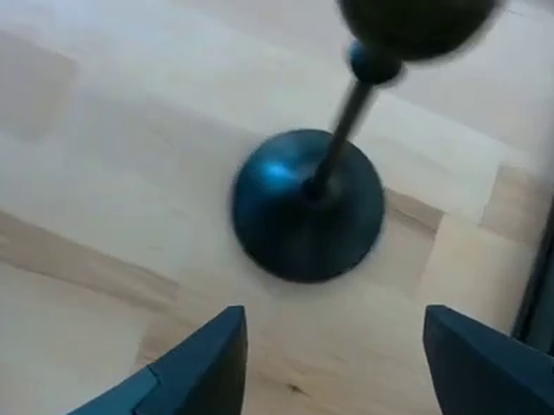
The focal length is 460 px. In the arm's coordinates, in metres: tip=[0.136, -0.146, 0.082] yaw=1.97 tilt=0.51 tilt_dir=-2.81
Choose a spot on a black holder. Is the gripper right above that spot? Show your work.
Black holder: at (322, 190)
Going straight down, the gripper lands at: (319, 328)
Gap right in the picture ≈ -0.001 m
Gap up in the picture ≈ 0.052 m
Picture right, in the arm's axes = (cos(yaw), sin(yaw)) = (cos(1.97), sin(1.97)) = (-0.389, 0.921)
Picture up, in the arm's axes = (-sin(yaw), cos(yaw)) = (-0.921, -0.389)
Move = gap right * picture right + gap up * picture up = -0.001 * (-0.389, 0.921) + 0.052 * (-0.921, -0.389) = (-0.048, -0.021) m
Target = tip + move = (0.136, -0.146) + (-0.048, -0.021) = (0.088, -0.167) m
Distance to move = sqrt((-0.048)^2 + (-0.021)^2) = 0.052 m
Lined up (within 0.02 m)? 0.052 >= 0.02, so no
